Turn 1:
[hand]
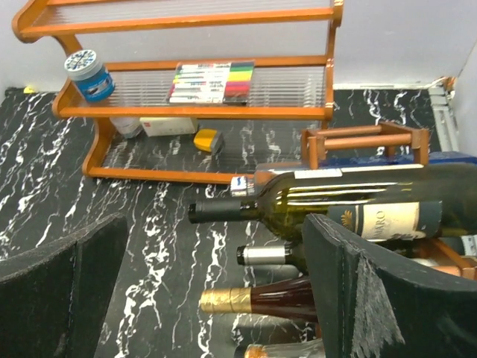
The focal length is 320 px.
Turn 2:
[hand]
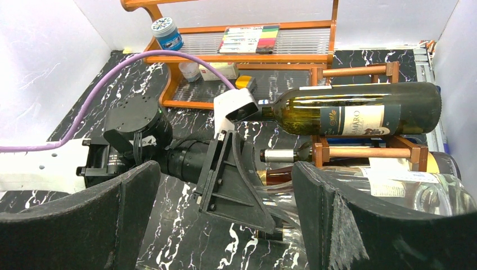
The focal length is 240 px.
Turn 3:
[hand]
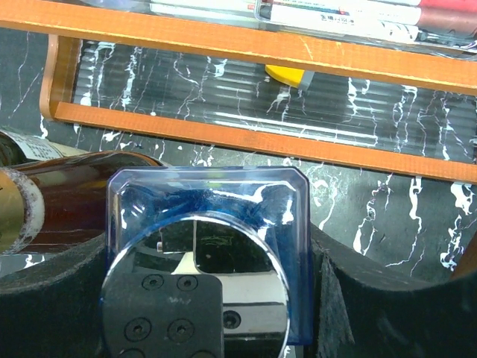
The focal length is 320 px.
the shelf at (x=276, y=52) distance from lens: 21.0 centimeters
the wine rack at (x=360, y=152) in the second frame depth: 31.2 centimeters
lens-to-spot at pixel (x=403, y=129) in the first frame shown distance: 38.0 centimeters
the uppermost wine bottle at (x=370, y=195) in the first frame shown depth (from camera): 30.4 centimeters
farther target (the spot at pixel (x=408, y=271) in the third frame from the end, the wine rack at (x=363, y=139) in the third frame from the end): The wine rack at (x=363, y=139) in the third frame from the end
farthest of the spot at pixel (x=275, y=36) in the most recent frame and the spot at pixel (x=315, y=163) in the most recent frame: The spot at pixel (x=315, y=163) in the most recent frame
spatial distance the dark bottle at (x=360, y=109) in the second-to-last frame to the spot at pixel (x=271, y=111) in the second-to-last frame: 12.5 centimeters
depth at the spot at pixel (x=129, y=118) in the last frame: 34.7 centimeters
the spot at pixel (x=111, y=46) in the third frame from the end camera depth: 77.5 centimeters
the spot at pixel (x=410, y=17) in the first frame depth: 62.3 centimeters
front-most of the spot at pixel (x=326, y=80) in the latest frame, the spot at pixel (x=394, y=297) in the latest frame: The spot at pixel (x=394, y=297) in the latest frame
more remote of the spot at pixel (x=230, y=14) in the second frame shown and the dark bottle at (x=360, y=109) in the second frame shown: The spot at pixel (x=230, y=14) in the second frame shown
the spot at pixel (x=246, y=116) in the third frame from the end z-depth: 51.5 centimeters
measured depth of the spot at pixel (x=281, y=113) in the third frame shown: 36.7 centimeters
